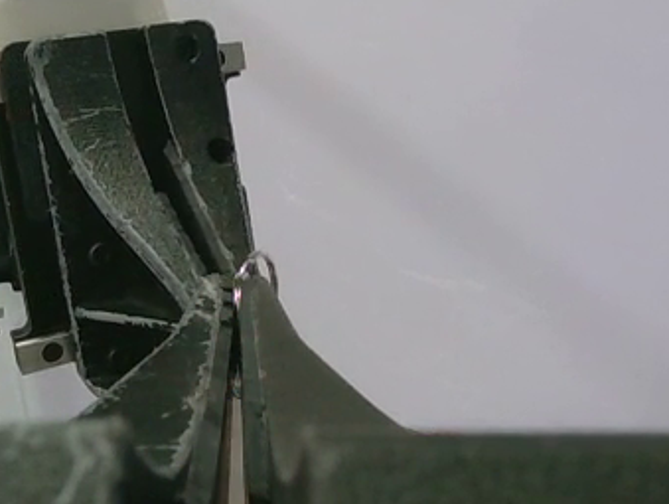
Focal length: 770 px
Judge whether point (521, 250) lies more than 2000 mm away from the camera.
no
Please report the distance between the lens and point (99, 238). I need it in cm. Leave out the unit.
19.1
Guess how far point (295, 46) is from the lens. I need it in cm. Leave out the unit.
80.0
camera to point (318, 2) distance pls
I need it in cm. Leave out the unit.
79.5
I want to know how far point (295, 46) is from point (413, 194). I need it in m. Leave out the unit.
0.206
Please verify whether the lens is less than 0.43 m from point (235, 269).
yes
